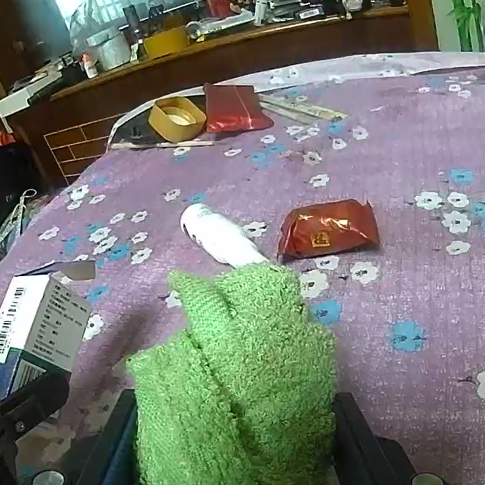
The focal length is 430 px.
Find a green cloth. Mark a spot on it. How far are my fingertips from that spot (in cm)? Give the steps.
Where the fingertips would meet: pixel (237, 406), depth ≈ 12.9 cm
Green cloth: pixel (235, 418), depth ≈ 10.1 cm
Forward = object depth − fingertip depth = 10.1 − 12.9 = -2.8 cm
Right of the fingertips ≈ -0.1 cm
Down from the fingertips ≈ -0.5 cm
Straight-line distance = √(forward² + right² + down²) = √((-2.8)² + (-0.1)² + (-0.5)²) = 2.8 cm
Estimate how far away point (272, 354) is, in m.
0.111
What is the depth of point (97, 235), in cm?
41.9
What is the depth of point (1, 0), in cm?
103.1
